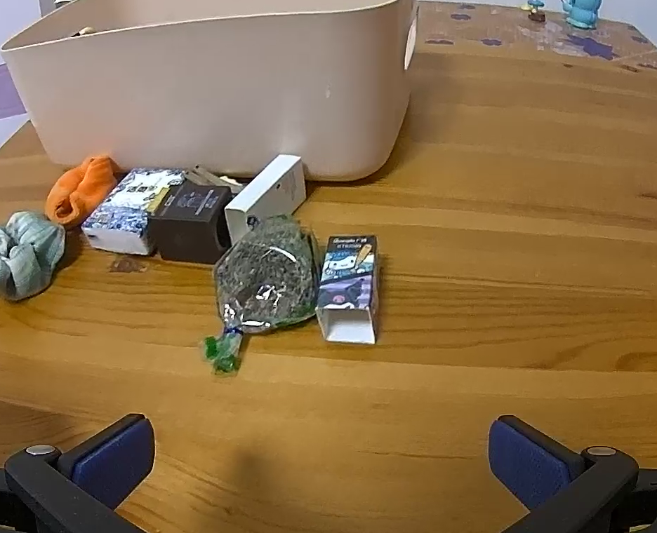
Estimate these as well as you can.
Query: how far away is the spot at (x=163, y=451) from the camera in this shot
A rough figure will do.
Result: ~208 millimeters.
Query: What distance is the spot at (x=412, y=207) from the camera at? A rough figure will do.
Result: ~317 millimeters.
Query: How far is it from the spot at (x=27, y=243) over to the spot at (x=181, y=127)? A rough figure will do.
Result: ~122 millimeters.
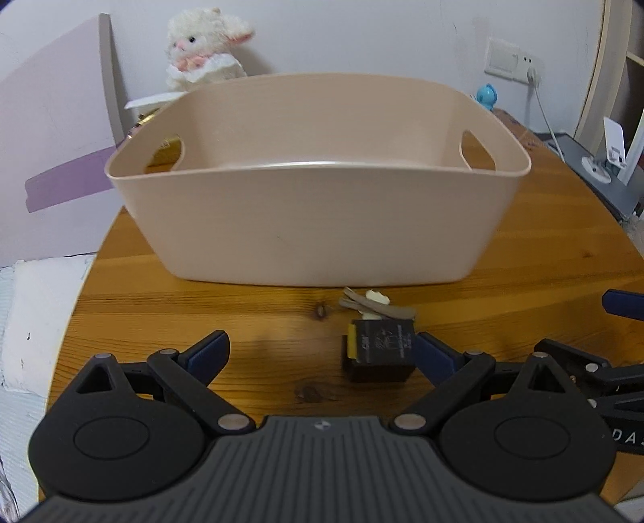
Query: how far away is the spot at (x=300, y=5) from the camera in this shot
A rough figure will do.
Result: ~406 millimeters.
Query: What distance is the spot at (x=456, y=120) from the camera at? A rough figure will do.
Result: ~270 millimeters.
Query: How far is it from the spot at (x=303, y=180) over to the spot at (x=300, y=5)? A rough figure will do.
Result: ~510 millimeters.
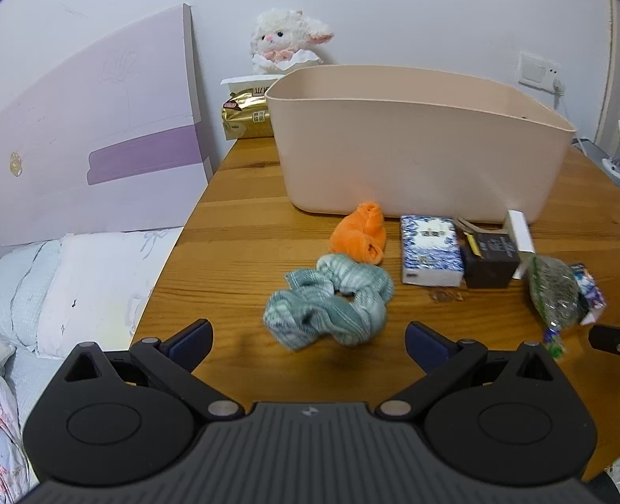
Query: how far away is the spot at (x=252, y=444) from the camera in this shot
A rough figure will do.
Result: ~48 millimeters.
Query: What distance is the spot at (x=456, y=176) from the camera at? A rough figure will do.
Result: ~219 millimeters.
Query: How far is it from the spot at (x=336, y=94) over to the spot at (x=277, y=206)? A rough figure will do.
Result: ~190 millimeters.
